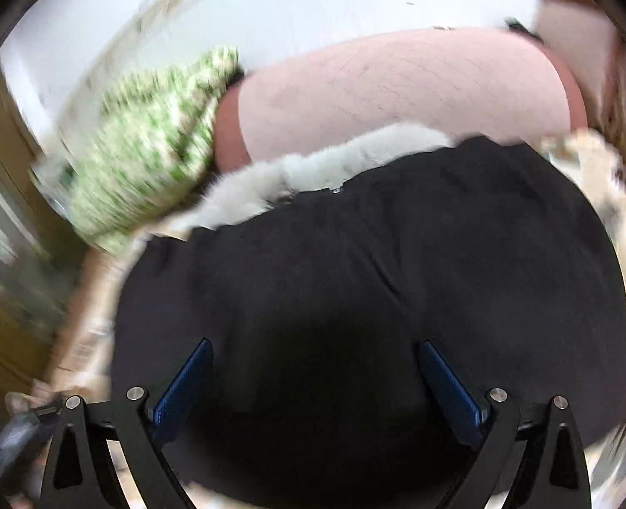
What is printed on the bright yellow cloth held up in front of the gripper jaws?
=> The cloth is black, not yellow, and looks plain.
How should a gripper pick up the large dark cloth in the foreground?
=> Pinch a fold or edge and lift gently.
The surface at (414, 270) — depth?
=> 12.6 cm.
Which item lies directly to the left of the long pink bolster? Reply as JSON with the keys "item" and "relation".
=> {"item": "green and white patterned fabric bundle", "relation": "left of the pink bolster"}
